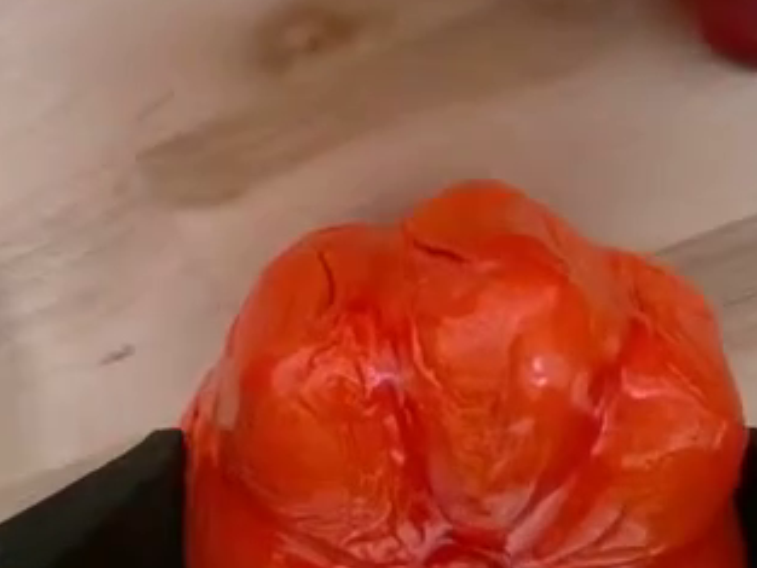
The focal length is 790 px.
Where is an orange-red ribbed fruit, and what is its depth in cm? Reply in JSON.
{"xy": [463, 458], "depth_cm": 7.6}
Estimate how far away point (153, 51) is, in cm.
11.1
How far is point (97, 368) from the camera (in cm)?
13.7
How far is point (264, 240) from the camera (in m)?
0.13
